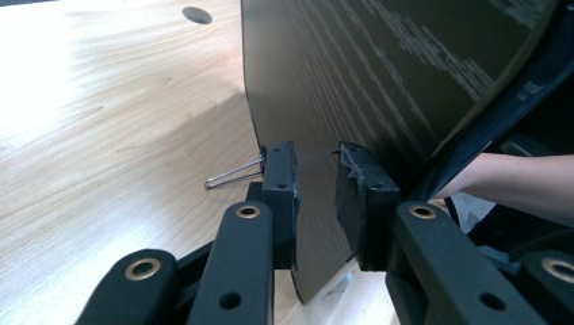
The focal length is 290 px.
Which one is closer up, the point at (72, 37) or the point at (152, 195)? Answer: point at (152, 195)
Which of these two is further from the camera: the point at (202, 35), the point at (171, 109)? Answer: point at (202, 35)
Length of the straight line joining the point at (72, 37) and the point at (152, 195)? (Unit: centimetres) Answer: 24.4
